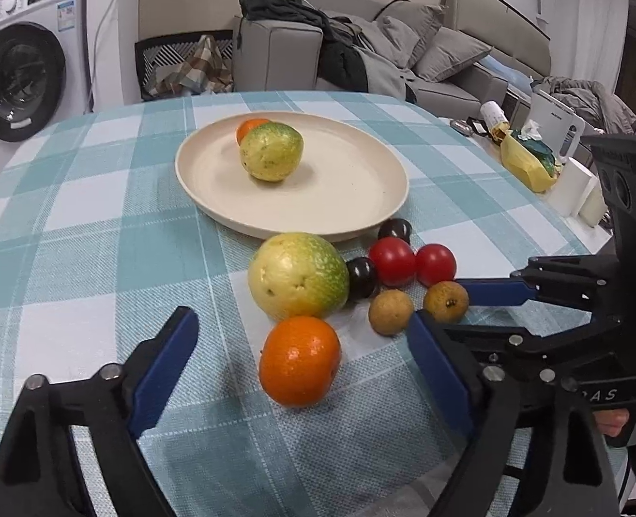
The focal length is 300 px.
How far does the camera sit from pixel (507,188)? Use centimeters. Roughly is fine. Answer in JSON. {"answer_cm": 33}
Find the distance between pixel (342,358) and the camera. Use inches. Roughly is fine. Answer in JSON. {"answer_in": 6}
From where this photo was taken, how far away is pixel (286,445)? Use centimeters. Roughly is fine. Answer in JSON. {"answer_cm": 12}
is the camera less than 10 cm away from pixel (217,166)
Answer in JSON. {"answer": false}
